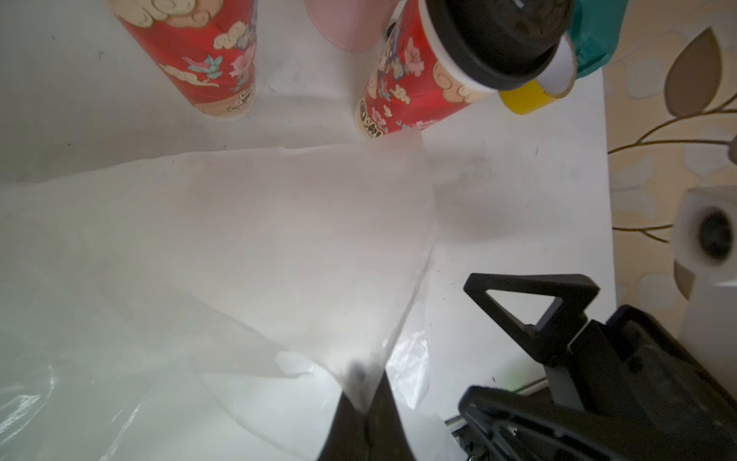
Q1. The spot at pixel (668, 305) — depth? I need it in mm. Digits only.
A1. 433

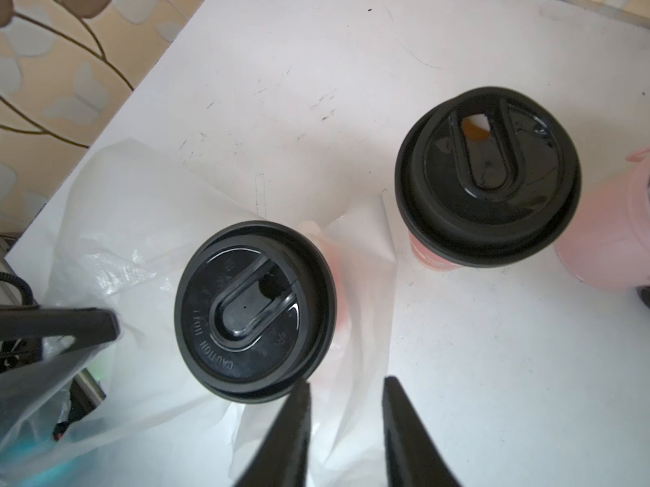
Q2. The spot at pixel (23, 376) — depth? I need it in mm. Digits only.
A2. 131

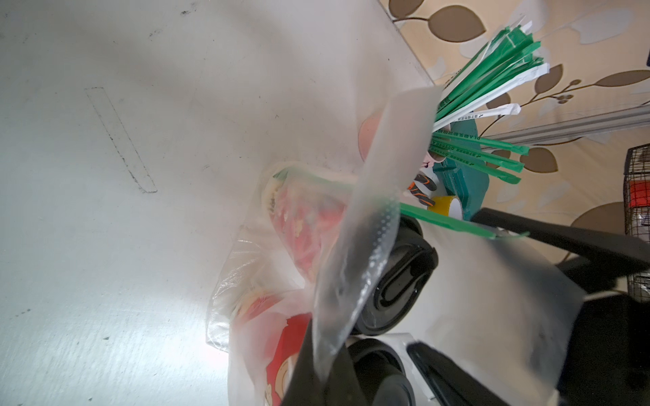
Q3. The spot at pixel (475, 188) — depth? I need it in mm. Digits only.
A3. 598

